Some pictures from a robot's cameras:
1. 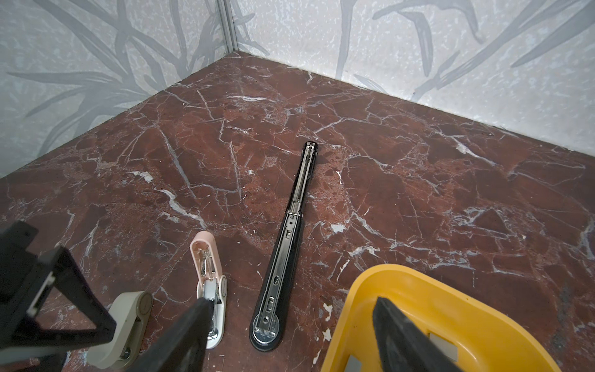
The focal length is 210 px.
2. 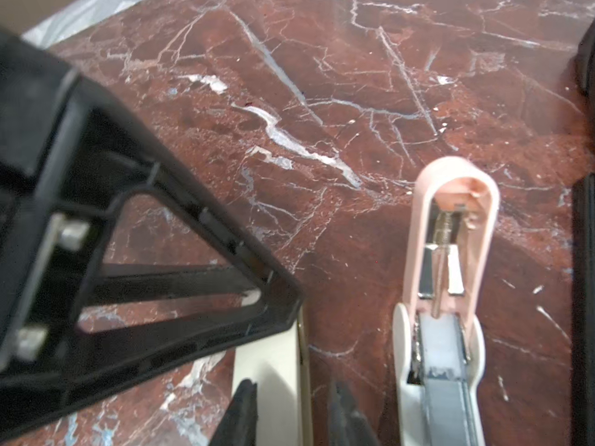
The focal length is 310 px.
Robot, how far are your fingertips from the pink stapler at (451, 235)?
About 2.9 inches.
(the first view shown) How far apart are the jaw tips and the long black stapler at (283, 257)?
About 6.3 inches.
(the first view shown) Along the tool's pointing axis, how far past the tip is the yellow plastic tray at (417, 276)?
About 3.1 inches.
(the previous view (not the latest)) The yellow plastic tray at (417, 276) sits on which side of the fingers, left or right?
Right.
